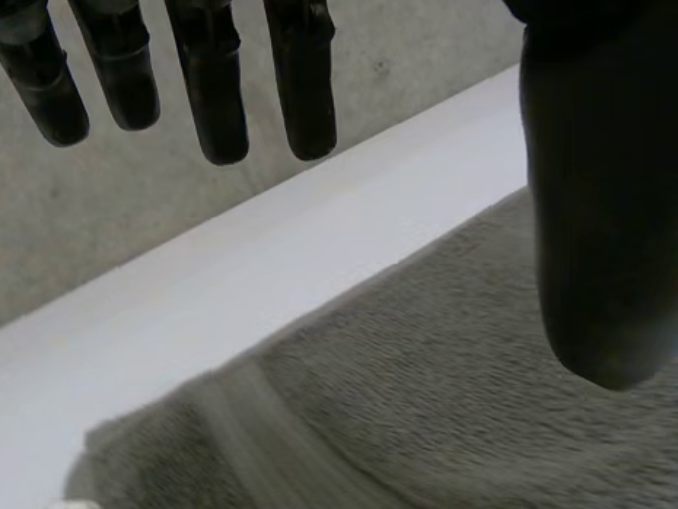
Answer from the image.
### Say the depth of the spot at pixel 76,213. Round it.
Roughly 23 in.

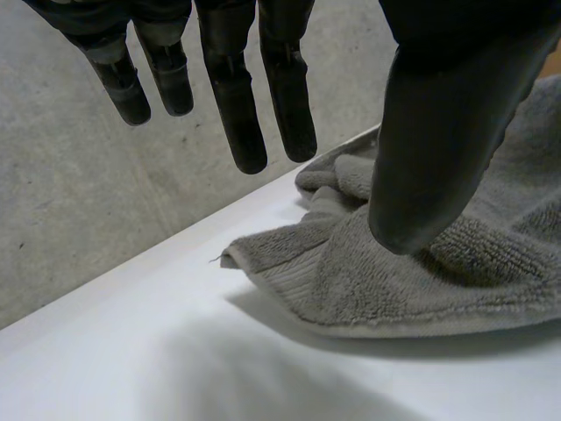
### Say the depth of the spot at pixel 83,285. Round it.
Roughly 22 in.

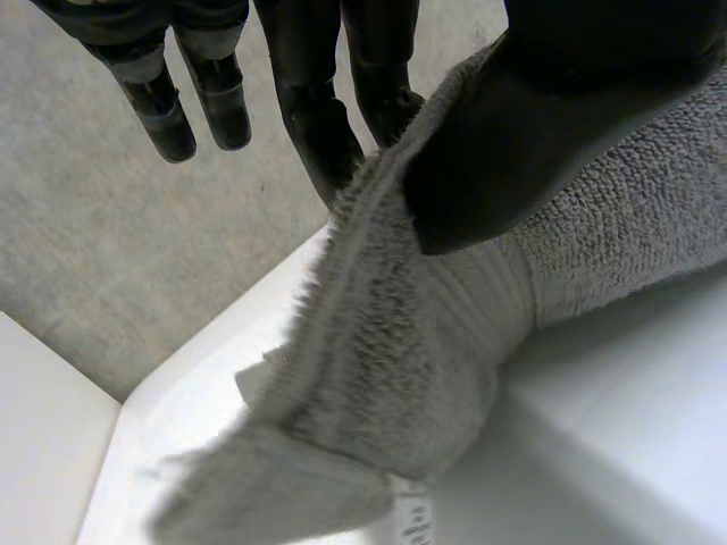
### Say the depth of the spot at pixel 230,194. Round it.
Roughly 25 in.

